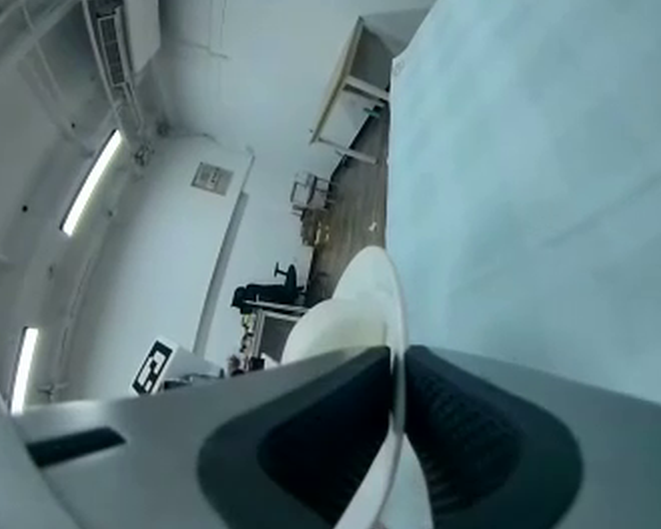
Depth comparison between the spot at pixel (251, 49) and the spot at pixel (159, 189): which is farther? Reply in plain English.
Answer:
Farther: the spot at pixel (159, 189)
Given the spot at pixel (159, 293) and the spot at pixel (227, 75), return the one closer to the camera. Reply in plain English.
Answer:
That's the spot at pixel (227, 75).
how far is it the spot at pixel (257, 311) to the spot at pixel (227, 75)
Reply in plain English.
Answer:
2.93 m or so.
